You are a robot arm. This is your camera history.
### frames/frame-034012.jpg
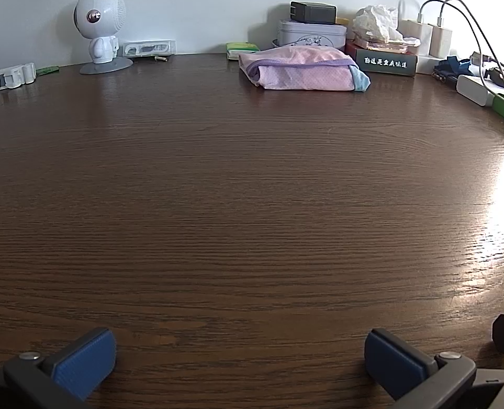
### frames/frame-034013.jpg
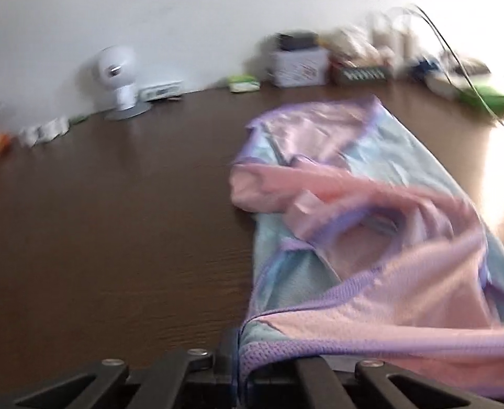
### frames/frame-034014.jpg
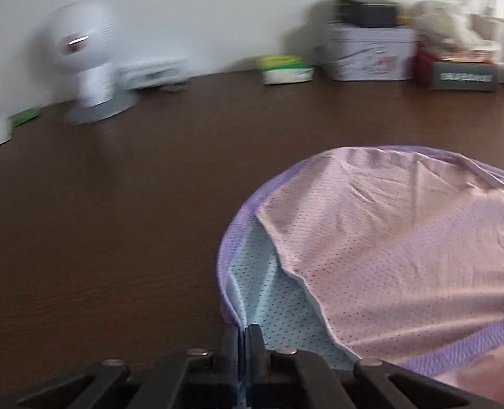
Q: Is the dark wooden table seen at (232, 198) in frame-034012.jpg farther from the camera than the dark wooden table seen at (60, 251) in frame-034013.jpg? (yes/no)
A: No.
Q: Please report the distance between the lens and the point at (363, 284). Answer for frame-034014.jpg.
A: 18.3 cm.
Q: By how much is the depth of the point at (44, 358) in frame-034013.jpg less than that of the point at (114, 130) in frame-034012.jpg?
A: 12.5 cm.
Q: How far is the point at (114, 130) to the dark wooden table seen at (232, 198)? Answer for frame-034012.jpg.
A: 16.6 cm.
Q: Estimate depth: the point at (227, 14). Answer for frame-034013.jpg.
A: 70.4 cm.
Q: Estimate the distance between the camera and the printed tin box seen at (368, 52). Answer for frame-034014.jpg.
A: 41.8 cm.
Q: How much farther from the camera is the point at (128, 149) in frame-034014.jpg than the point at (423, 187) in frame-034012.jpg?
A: 6.9 cm.
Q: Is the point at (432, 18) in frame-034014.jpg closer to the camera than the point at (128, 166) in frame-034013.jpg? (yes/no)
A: Yes.
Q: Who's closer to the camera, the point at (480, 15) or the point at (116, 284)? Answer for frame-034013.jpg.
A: The point at (116, 284).
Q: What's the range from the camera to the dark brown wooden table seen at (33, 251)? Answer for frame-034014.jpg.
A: 24.1 cm.
